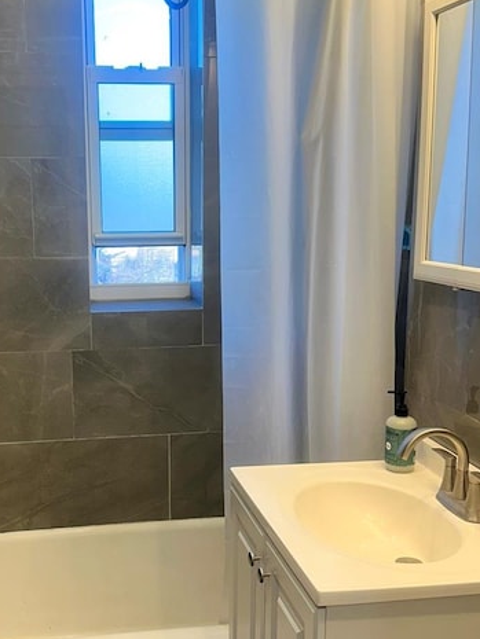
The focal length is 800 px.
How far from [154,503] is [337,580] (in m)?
1.46

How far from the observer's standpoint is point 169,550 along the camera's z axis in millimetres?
2680

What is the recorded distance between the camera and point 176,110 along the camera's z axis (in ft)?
8.93

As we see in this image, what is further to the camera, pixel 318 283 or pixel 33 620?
pixel 33 620

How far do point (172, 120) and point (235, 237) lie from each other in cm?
88

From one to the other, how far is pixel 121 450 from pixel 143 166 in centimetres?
96

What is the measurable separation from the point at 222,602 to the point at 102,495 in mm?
529

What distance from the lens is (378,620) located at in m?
1.33

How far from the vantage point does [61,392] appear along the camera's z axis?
8.44 ft

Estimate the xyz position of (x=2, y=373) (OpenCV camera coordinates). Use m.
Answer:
(-0.77, 0.17, 2.52)

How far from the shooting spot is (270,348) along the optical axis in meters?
2.07

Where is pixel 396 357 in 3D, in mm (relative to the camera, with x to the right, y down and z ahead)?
(411, 104, 2152)

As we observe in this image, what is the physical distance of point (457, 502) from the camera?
5.44 feet

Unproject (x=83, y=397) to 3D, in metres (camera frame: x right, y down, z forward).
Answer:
(-0.52, 0.26, 2.59)

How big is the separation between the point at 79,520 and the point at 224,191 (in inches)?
51.1

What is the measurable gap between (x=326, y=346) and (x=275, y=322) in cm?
15

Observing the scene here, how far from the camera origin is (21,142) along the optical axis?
2.43 m

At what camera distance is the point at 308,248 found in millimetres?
2081

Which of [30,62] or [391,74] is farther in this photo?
[30,62]

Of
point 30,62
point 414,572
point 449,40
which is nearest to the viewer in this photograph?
point 414,572

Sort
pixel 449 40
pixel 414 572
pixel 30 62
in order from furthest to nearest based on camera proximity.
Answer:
pixel 30 62
pixel 449 40
pixel 414 572

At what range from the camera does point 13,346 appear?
2519 millimetres

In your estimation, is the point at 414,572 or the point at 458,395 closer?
the point at 414,572
